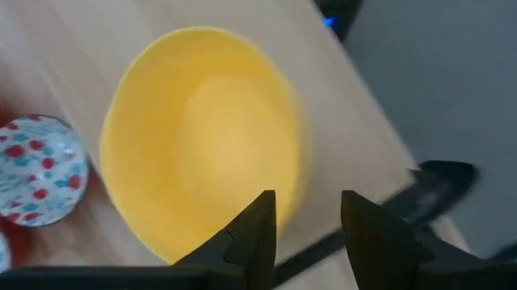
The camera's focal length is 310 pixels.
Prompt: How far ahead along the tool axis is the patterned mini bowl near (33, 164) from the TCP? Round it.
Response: 24 cm.

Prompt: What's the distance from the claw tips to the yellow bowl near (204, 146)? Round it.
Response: 9 cm.

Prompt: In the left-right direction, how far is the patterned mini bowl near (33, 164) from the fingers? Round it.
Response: Left by 31 cm.

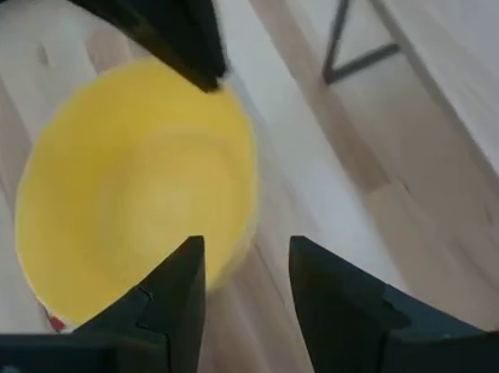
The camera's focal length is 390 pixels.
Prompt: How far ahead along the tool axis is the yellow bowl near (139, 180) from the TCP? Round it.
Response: 9 cm.

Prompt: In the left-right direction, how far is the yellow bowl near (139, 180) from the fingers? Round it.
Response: Left by 5 cm.

